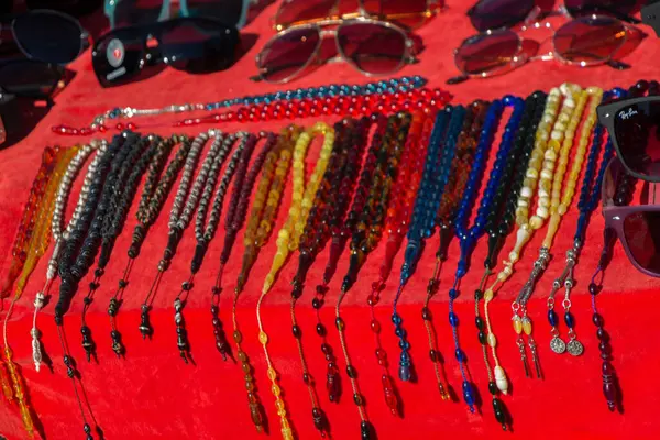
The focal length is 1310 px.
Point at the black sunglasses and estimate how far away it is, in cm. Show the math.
Pixel: (164, 50)
Edges: (91, 59), (239, 39)
Size in pixels = √((239 − 91)² + (59 − 39)²) = 149 px
Actual size ≈ 13.1 cm
Depth = focal length × actual size ÷ size in pixels = 1310 × 13.1 ÷ 149 = 115.2 cm
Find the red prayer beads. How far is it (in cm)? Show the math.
Pixel: (303, 111)
Edges: (55, 131), (448, 98)
Size in pixels = √((448 − 55)² + (131 − 98)²) = 394 px
Actual size ≈ 31.6 cm
Depth = focal length × actual size ÷ size in pixels = 1310 × 31.6 ÷ 394 = 105.1 cm
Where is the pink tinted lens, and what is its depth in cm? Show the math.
Pixel: (590, 40)
Edges: (554, 46), (626, 32)
Size in pixels = √((626 − 554)² + (46 − 32)²) = 73 px
Actual size ≈ 5.6 cm
Depth = focal length × actual size ÷ size in pixels = 1310 × 5.6 ÷ 73 = 100.5 cm
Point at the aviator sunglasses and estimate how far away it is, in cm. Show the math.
Pixel: (350, 48)
Edges: (256, 56), (413, 42)
Size in pixels = √((413 − 256)² + (56 − 42)²) = 158 px
Actual size ≈ 13.0 cm
Depth = focal length × actual size ÷ size in pixels = 1310 × 13.0 ÷ 158 = 107.8 cm
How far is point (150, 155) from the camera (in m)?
1.065
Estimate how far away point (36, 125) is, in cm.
116.8
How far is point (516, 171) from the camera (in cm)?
93.9
